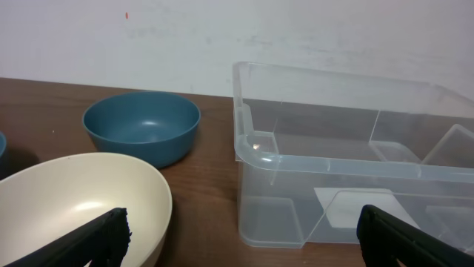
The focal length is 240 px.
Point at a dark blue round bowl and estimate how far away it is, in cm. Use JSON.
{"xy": [141, 123], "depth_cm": 43.2}
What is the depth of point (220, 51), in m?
0.535
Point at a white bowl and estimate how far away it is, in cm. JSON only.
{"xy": [64, 191], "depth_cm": 27.0}
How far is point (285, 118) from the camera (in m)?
0.444
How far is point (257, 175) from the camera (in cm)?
19.8
